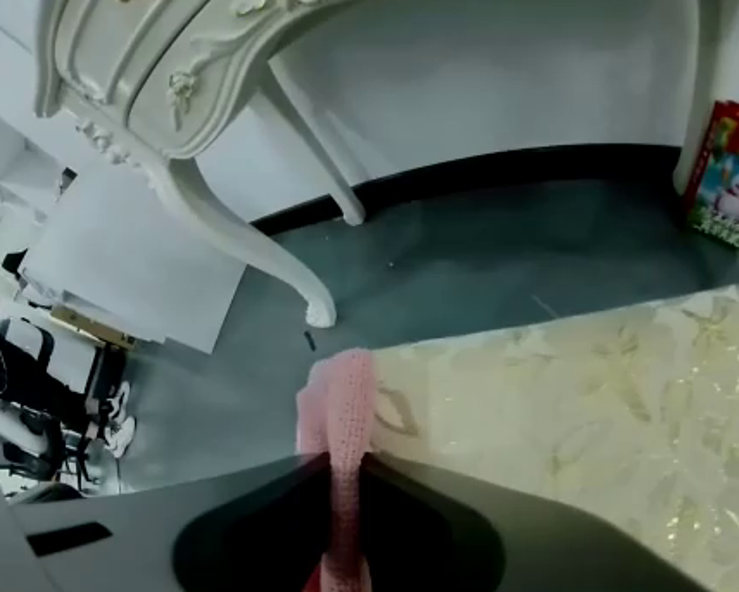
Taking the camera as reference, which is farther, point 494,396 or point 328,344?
point 328,344

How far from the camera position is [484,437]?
8.5 cm

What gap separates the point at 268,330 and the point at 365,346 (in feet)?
1.27

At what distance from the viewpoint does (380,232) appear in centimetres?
80.7

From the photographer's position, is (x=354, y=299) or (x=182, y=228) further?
(x=182, y=228)

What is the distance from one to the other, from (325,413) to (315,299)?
0.55 metres

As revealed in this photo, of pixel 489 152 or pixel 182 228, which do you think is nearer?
pixel 489 152

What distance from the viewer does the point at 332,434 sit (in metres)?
0.09

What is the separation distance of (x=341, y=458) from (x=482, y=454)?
5.4 cm

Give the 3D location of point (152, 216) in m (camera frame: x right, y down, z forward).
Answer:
(-0.772, -0.311, 0.762)

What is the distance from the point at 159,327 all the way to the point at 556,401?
108.2cm

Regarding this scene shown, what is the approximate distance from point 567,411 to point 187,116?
36.2cm

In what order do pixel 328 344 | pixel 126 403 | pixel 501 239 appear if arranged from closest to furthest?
pixel 501 239 < pixel 328 344 < pixel 126 403

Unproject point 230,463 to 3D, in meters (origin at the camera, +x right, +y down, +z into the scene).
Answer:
(-0.441, 0.526, 0.658)

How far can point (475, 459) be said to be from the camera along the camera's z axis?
0.08 meters

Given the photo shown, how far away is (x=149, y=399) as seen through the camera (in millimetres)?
1099

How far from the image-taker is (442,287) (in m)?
0.62

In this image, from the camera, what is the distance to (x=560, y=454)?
0.07 m

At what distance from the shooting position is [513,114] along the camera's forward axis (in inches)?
20.11

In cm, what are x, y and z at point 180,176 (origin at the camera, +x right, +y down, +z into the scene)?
(-27.6, -18.6, 32.2)

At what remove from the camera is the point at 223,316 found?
1004 mm

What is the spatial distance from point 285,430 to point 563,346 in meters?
0.71

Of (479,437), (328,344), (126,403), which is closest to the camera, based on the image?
(479,437)
